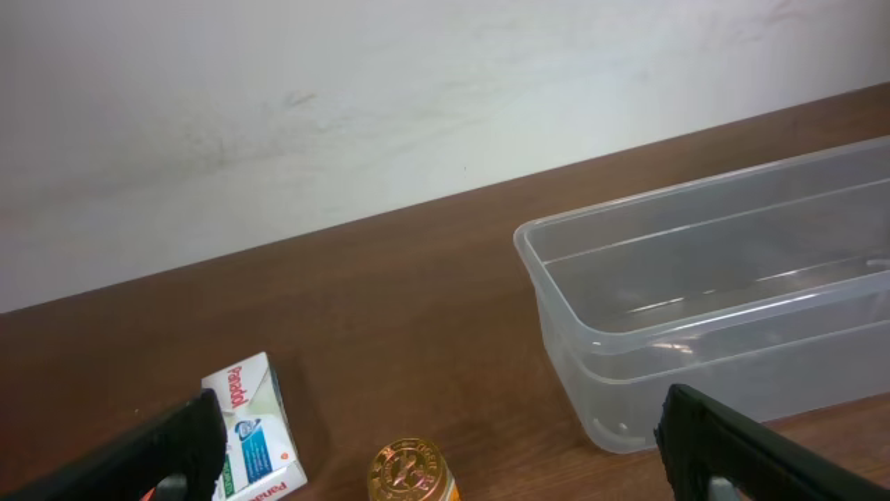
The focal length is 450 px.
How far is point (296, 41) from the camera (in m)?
0.520
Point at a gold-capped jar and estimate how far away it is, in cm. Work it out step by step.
Position in the image: (409, 475)
Opposite edges: (370, 469), (448, 469)
Apparent size = 448 − 370 = 78 px
True size ≈ 3.9 cm
Distance = focal length × true size ÷ apparent size = 450 × 3.9 ÷ 78 = 22.5 cm
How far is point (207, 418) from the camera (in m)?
0.089
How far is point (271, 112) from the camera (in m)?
0.549
